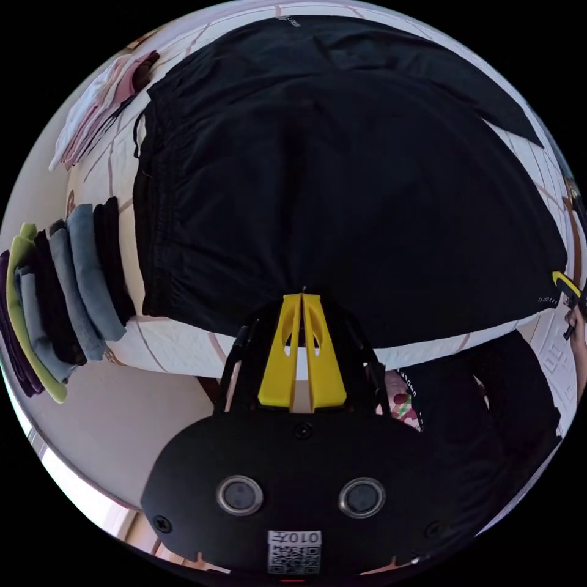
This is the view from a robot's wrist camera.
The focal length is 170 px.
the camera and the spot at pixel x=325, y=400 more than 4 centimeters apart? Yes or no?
Yes
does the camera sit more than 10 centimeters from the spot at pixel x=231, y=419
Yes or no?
No
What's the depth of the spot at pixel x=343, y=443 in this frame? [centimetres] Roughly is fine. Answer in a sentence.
The estimated depth of the spot at pixel x=343, y=443 from the camera is 4 centimeters.
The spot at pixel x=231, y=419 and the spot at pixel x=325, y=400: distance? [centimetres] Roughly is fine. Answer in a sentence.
The straight-line distance between the spot at pixel x=231, y=419 and the spot at pixel x=325, y=400 is 4 centimeters.
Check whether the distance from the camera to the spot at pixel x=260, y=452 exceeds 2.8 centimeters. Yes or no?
Yes
